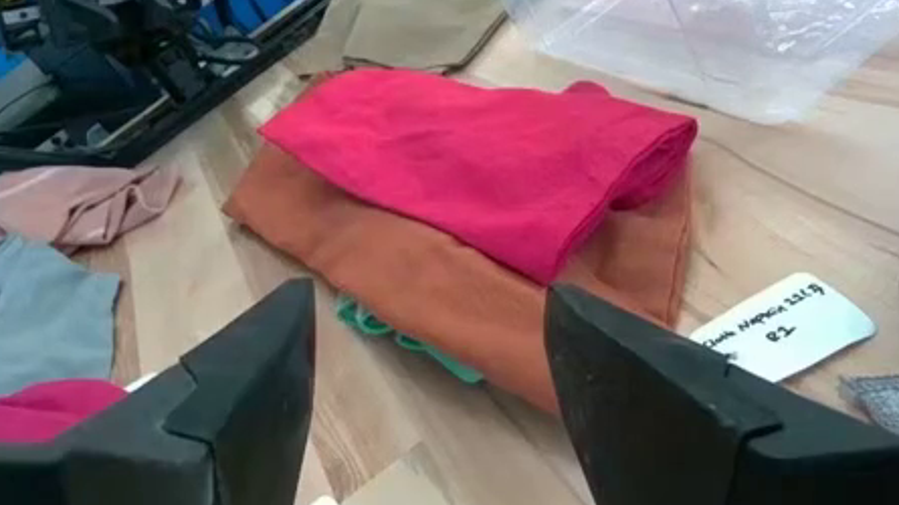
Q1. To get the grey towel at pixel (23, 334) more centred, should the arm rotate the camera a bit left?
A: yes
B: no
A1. A

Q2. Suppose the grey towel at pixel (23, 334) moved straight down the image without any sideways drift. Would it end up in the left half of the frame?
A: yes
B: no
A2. A

